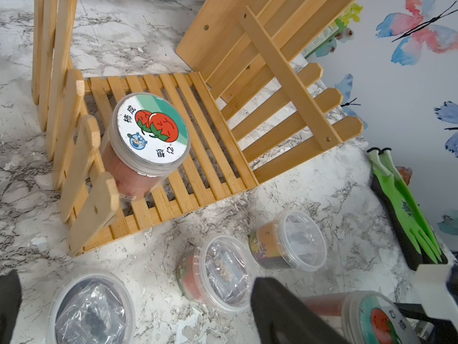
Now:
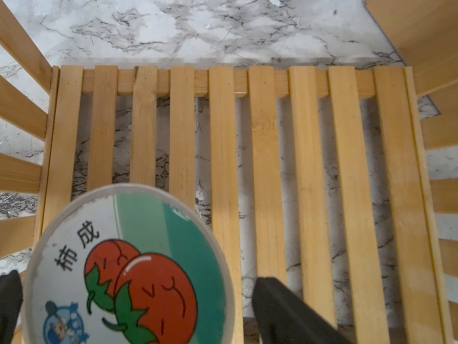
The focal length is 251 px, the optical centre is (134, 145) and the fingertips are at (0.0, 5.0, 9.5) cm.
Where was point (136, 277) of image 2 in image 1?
[154, 120]
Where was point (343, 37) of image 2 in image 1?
[172, 64]
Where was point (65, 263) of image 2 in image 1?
[128, 120]
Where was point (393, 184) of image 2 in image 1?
[210, 113]
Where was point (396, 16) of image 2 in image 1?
[188, 53]
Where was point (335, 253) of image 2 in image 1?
[205, 148]
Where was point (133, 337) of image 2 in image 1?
[161, 138]
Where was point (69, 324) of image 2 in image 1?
[138, 139]
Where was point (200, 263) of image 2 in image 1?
[172, 113]
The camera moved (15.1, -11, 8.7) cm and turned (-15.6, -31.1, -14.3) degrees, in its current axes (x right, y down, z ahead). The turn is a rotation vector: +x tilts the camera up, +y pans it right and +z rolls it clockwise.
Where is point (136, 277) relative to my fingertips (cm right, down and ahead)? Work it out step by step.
In image 1: (154, 120)
Lens distortion: small
Without the rotation = (154, 120) rotated by (15.6, 31.1, 14.3) degrees = (341, 59)
Disparity in y = 59 - 277 = -218 px
Pixels from centre = 59 - 145 = -86 px
Depth = (focal length * move down - pixels from centre * move ahead) / disparity = (251 * (-11) - (-86) * 8.7) / (-218) = (-2761 - (-748.2)) / (-218) = -2012.8 / (-218) = 9.2 cm
Right of the camera ~ 0.0 cm
Down from the camera ~ 4.5 cm
From the fingertips = (right, down, depth) - fingertips = (0.0, 4.5, 9.2) - (0.0, 5.0, 9.5) = (0.0, -0.5, -0.3) cm
Between the fingers? yes
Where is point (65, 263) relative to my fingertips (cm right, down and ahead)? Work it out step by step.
In image 1: (128, 120)
Lens distortion: small
Without the rotation = (128, 120) rotated by (15.6, 31.1, 14.3) degrees = (301, 55)
Disparity in x = 301 - 65 = 236 px
Pixels from centre = 301 - 134 = 167 px
Depth = (focal length * move right - pixels from centre * move ahead) / disparity = (251 * 15.1 - 167 * 8.7) / 236 = (3790.1 - 1452.9) / 236 = 2337.2 / 236 = 9.9 cm
Right of the camera ~ -2.7 cm
Down from the camera ~ 4.4 cm
From the fingertips = (right, down, depth) - fingertips = (-2.7, 4.4, 9.9) - (0.0, 5.0, 9.5) = (-2.7, -0.6, 0.4) cm
Between the fingers? maybe
